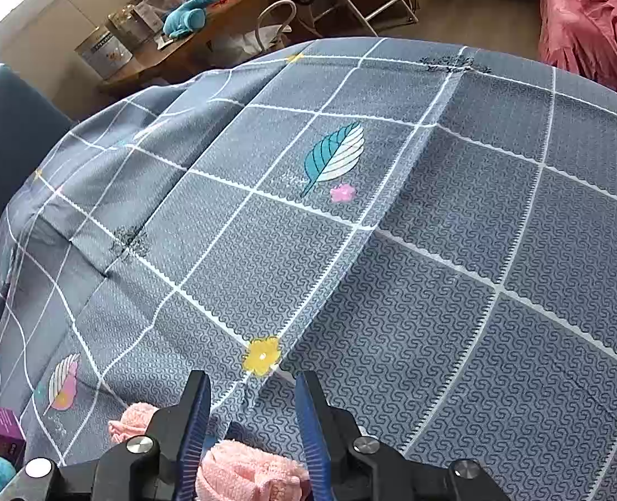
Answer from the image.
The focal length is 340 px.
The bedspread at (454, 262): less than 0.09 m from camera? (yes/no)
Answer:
no
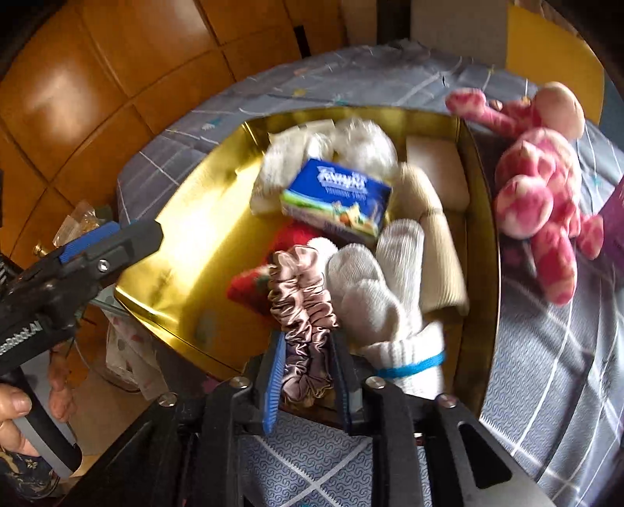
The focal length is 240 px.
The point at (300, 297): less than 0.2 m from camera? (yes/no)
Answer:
yes
